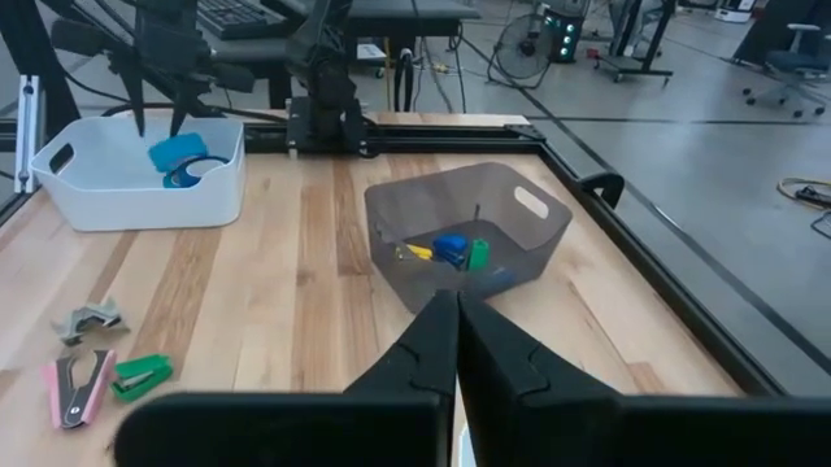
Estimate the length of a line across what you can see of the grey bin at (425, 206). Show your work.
Real size ≈ 21.8 cm
Edges: (372, 253), (570, 213)
Size in pixels = √((570 − 372)² + (253 − 213)²) = 202 px
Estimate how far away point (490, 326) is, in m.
0.081
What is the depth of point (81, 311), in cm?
36.8
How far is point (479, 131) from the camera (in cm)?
76.3
